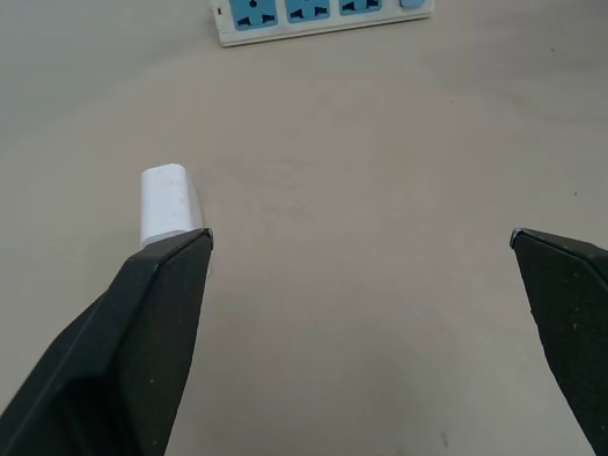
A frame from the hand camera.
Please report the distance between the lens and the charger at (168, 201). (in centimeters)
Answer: Approximately 21.7 cm.
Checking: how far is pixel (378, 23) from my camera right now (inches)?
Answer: Approximately 13.6 in.
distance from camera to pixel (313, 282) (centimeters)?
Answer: Approximately 21.4 cm.
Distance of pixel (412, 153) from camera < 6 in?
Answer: No.
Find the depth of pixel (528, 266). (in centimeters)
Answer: Approximately 9.5 cm.
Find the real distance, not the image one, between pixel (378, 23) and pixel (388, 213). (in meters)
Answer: Approximately 0.187 m.
